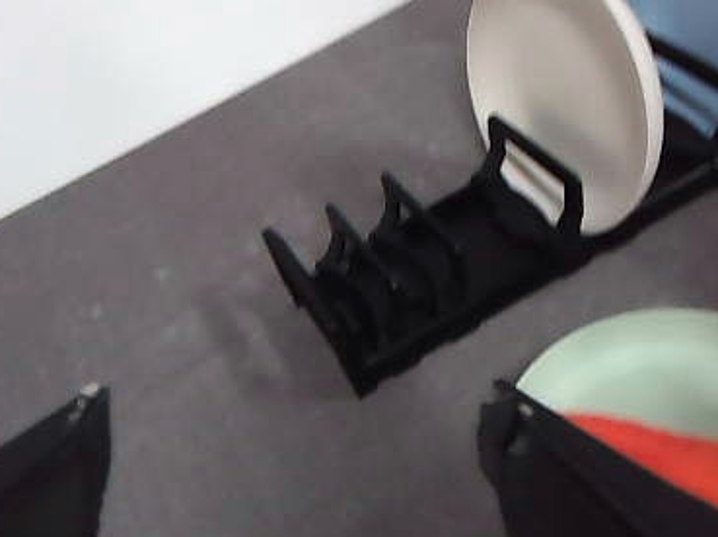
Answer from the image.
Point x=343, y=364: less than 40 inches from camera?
yes
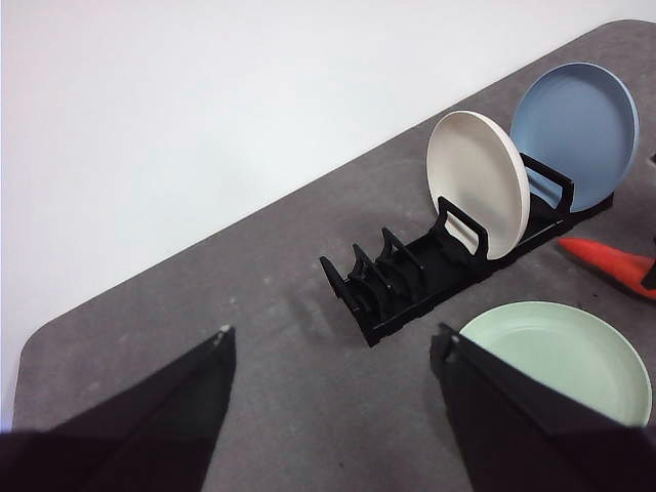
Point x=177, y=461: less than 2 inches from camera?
no
